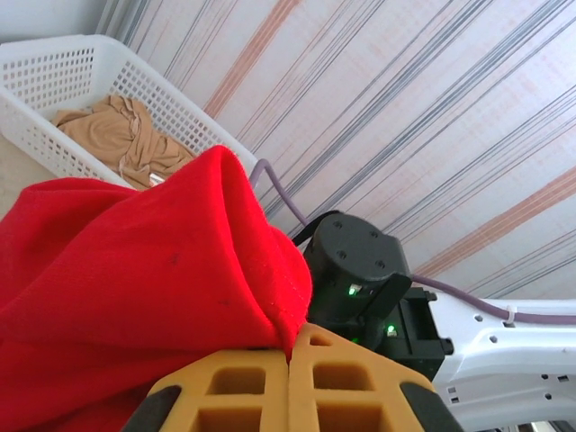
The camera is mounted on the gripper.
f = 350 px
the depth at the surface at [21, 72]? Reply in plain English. The camera is separated from the surface at [21, 72] by 0.452 m.
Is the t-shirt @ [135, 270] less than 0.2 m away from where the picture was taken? yes
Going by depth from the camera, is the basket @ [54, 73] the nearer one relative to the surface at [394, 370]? no
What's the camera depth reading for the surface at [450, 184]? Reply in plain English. The camera is separated from the surface at [450, 184] by 0.603 m.
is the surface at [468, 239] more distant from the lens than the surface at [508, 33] yes
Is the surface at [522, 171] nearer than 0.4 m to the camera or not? no
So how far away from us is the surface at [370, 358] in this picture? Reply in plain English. In camera coordinates, the surface at [370, 358] has a depth of 0.072 m.
